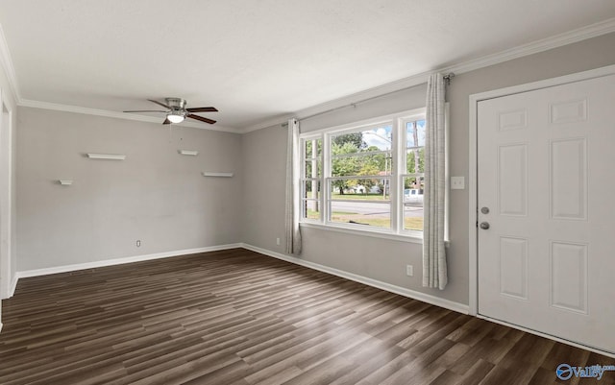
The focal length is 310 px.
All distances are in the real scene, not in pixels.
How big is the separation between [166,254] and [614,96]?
6.67 metres

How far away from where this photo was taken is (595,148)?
2566mm

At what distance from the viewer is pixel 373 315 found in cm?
331

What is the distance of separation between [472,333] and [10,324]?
178 inches

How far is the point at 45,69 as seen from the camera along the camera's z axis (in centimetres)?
351

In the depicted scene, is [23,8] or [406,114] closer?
[23,8]

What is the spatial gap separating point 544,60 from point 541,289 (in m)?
2.11

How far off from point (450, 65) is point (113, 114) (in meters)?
5.42

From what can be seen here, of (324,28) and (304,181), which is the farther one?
(304,181)

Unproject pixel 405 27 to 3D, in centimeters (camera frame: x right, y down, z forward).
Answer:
(82, -140, 261)

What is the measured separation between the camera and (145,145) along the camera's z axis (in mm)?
5844

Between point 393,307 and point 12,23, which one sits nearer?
point 12,23

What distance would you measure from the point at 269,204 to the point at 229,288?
7.76 feet

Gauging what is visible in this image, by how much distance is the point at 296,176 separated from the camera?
5.53 m

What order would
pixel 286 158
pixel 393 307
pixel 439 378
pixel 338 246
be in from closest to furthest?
1. pixel 439 378
2. pixel 393 307
3. pixel 338 246
4. pixel 286 158

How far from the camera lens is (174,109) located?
15.2ft

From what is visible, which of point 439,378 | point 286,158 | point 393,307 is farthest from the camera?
point 286,158

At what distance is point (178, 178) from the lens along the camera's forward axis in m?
6.25

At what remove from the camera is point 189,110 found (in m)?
4.50

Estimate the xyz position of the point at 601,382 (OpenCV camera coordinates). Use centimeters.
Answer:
(206, 134, 217)

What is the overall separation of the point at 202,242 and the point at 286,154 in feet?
8.77

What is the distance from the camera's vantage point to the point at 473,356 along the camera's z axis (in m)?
2.49

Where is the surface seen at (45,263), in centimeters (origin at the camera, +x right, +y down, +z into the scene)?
(-418, 114, 493)
